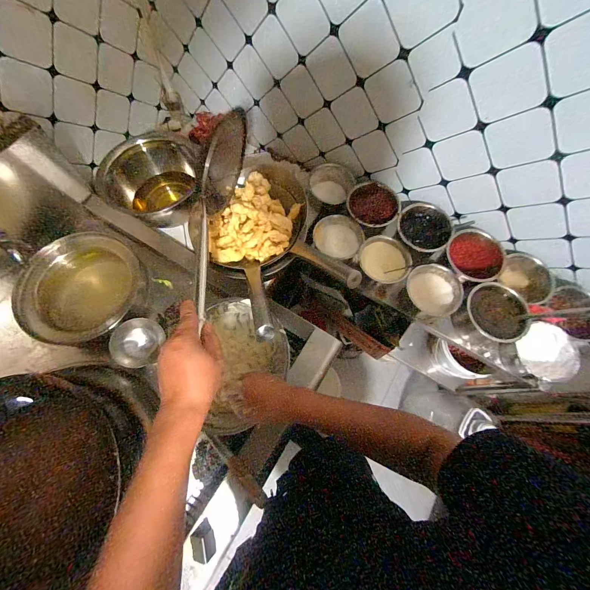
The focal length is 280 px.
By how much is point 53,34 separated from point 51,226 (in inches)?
17.93

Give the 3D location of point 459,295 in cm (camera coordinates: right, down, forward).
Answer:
(40.7, 0.0, 69.9)

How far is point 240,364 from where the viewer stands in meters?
0.68

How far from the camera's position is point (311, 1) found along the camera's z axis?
54.9 cm

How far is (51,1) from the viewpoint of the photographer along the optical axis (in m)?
0.62

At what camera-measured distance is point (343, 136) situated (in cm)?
75.6

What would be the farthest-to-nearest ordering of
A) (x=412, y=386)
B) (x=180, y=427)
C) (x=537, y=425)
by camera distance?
(x=412, y=386) → (x=537, y=425) → (x=180, y=427)

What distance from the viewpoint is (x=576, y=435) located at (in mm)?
833

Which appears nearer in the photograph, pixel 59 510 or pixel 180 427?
pixel 180 427

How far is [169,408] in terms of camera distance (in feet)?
1.04

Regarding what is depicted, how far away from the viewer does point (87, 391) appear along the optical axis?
0.62 metres

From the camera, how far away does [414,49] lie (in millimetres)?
525

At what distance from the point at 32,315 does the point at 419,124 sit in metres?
1.03

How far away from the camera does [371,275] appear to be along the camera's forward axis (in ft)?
2.35

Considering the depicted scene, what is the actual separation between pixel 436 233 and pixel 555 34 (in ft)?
1.30

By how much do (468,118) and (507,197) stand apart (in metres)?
0.20

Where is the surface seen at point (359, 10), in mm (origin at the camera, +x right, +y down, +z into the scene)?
(118, -523, 520)

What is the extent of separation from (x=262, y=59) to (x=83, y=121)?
526mm

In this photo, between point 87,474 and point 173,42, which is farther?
point 173,42

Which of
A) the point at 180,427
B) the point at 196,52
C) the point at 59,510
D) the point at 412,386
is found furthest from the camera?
the point at 412,386

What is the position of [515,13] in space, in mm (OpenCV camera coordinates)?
(331, -424, 426)

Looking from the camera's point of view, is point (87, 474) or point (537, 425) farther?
point (537, 425)

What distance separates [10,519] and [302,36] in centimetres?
112.2
